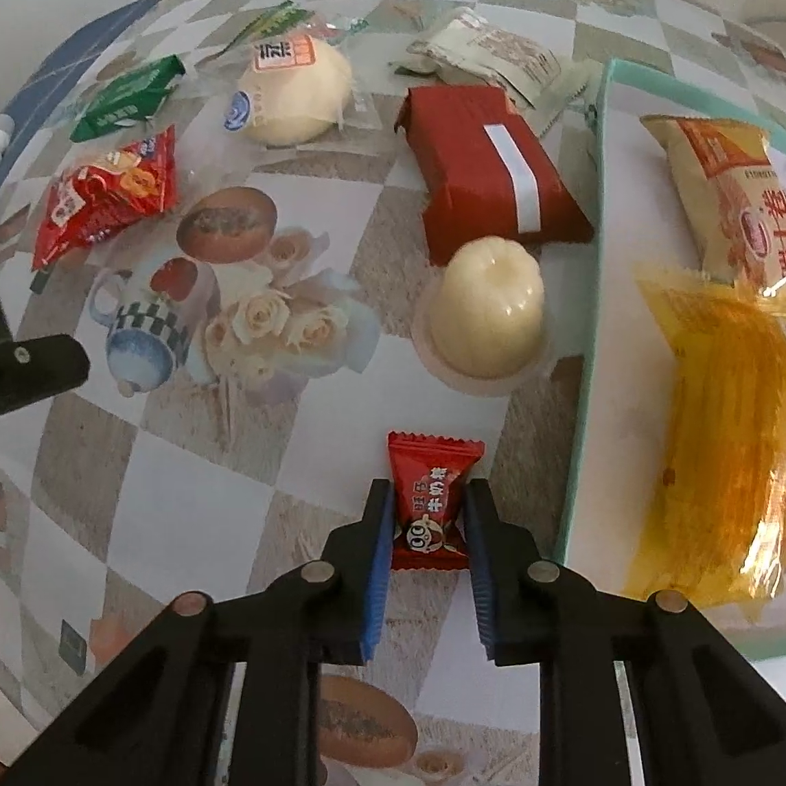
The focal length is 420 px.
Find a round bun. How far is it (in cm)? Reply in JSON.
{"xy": [296, 103], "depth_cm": 13.6}
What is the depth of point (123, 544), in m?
0.129
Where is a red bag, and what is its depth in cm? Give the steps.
Position in the image: (430, 468)
Endpoints: (434, 568), (436, 436)
Size in the image = sqrt((436 - 434)**2 + (568 - 436)**2) = 132 px
Actual size ~ 3.8 cm
Depth = focal length * actual size / size in the image = 420 * 3.8 / 132 = 12.1 cm
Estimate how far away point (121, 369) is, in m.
0.147
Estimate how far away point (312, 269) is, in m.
0.152
